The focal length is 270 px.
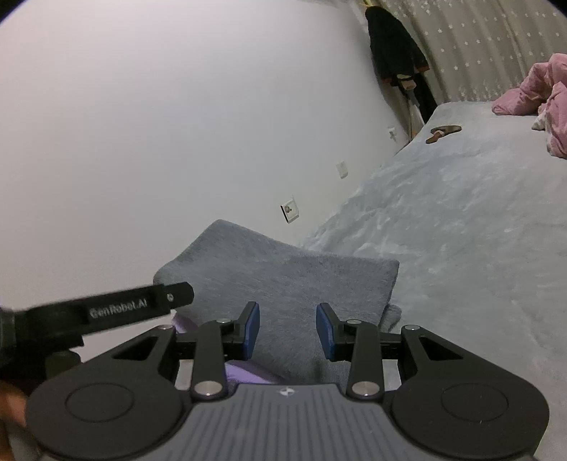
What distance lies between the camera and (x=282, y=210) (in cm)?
130.6

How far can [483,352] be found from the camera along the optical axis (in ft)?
0.52

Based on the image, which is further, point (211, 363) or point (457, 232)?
point (457, 232)

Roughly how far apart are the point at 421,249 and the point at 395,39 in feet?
7.38

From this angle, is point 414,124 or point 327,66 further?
point 414,124

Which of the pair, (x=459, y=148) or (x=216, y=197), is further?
(x=216, y=197)

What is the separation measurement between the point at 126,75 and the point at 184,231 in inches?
27.94

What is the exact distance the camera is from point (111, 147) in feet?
2.64

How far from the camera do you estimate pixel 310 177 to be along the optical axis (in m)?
1.44

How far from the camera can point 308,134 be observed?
1.45 meters

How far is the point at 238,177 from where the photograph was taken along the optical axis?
115.5cm

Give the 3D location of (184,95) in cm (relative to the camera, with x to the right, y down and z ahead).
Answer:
(-41.7, -57.9, 98.4)

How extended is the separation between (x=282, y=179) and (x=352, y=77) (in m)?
1.19

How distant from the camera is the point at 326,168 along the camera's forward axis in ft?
5.02

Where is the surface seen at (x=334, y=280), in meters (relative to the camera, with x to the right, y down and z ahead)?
(0.048, 0.046, 0.244)

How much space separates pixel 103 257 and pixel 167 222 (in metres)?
0.28

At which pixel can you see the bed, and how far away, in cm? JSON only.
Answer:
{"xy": [465, 230], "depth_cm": 31.4}

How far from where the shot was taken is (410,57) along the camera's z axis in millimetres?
1698
